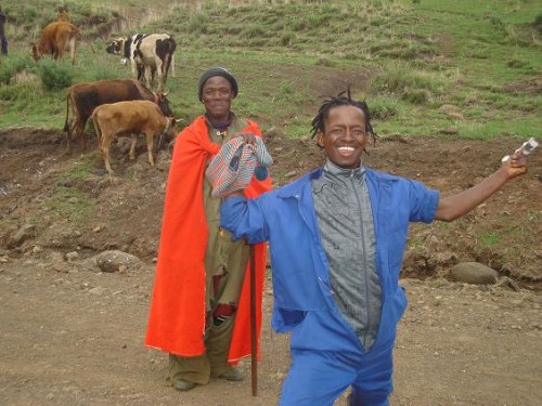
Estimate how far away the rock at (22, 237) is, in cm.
834.4
